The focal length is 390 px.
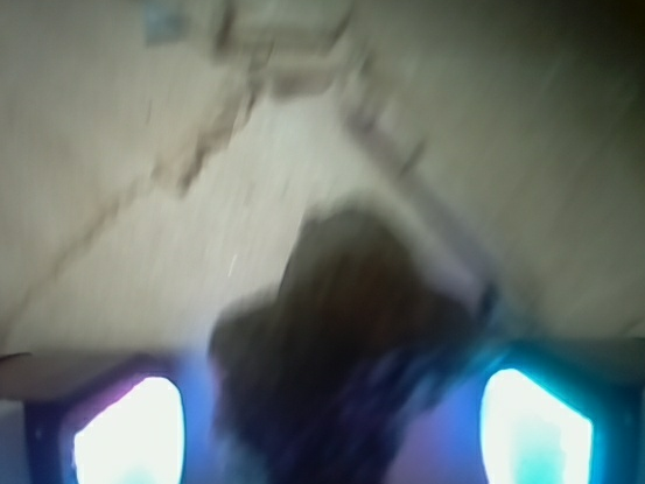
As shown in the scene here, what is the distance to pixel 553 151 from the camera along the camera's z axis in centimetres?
6.8

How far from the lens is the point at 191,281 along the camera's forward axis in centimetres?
6.5

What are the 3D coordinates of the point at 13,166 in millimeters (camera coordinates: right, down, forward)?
(-57, -14, 67)

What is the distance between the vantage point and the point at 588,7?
7.0 centimetres

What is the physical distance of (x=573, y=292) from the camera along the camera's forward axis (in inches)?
2.56

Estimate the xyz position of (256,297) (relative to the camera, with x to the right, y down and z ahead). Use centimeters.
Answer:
(-1.1, 1.0, 6.5)

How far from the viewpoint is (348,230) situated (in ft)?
0.218

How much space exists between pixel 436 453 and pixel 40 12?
0.367ft

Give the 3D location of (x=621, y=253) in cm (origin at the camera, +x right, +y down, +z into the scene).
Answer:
(5.3, 0.2, 6.6)

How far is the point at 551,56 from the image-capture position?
69mm

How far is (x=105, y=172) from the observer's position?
0.220ft

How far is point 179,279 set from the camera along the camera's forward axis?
0.065m

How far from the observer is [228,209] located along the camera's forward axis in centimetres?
6.7

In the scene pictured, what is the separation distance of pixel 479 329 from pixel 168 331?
5.3 cm

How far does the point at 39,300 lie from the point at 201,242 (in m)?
0.031

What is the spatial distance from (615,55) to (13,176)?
4.58 inches

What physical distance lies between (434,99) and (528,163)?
2.0cm

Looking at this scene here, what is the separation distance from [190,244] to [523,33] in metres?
0.072
